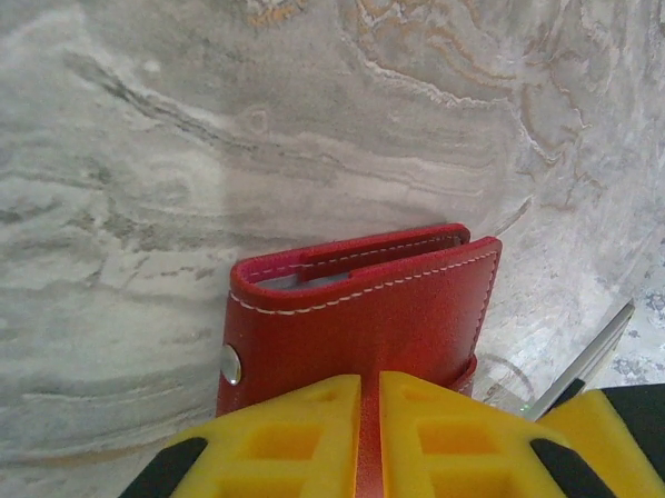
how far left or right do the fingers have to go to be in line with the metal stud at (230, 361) 0.024m left
